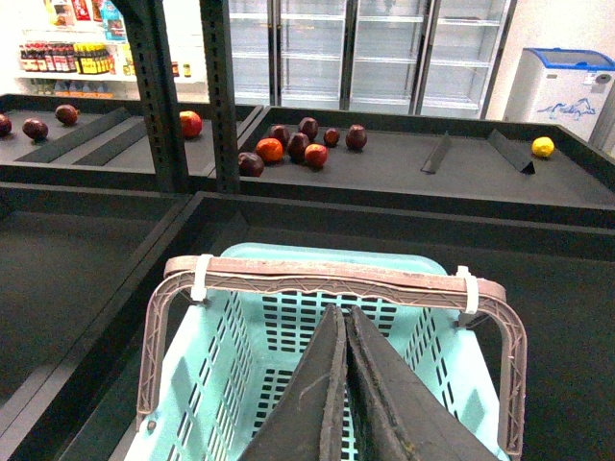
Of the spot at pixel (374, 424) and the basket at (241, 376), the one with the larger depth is the basket at (241, 376).
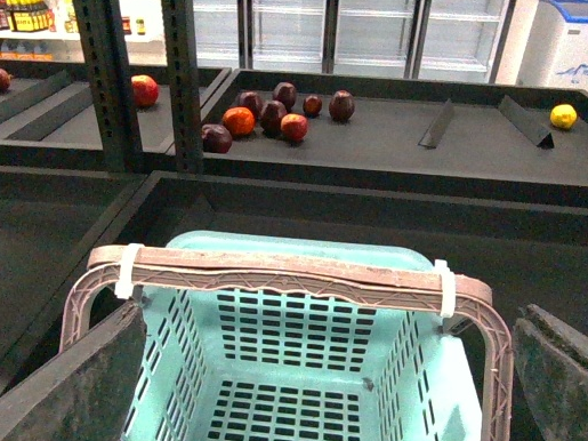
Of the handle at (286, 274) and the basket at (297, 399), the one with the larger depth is the basket.
